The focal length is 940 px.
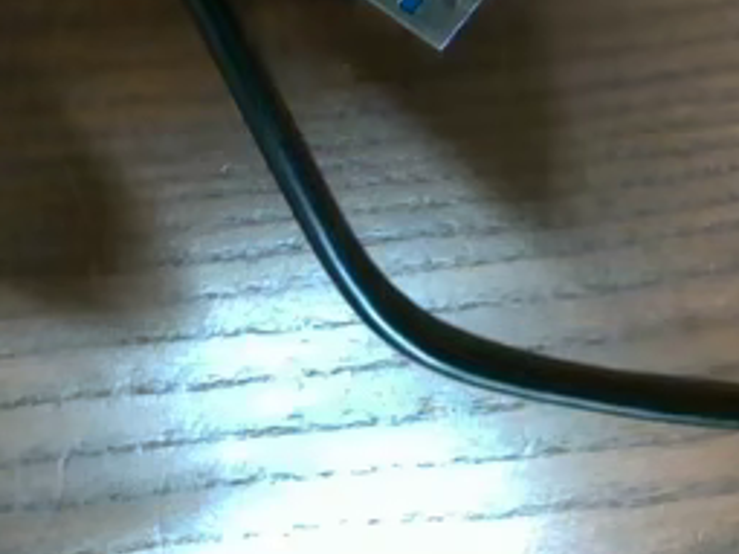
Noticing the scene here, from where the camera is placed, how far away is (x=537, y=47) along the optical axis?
0.116m

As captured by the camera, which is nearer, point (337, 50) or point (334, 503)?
point (337, 50)

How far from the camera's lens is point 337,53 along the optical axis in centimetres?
11.4

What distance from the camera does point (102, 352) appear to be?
0.124m

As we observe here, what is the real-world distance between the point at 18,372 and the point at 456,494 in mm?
63

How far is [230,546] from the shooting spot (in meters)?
0.137

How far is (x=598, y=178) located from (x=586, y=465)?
45 mm

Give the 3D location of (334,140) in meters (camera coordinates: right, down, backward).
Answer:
(-0.004, -0.017, -0.117)

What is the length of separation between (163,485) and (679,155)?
0.084m

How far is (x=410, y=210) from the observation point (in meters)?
0.122

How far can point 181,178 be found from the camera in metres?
0.117

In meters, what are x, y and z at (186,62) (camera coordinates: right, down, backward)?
(-0.021, -0.025, -0.112)

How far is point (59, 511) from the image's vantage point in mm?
131

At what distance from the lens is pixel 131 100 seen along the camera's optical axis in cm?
11.3

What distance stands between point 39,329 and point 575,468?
78mm

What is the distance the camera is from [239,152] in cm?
11.7

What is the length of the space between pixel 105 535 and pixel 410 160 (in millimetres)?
67

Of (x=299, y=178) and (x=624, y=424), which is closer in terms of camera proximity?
(x=299, y=178)

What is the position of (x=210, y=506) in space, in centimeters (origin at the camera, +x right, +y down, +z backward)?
(-2.2, 3.2, -13.4)

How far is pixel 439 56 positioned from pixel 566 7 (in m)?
0.017
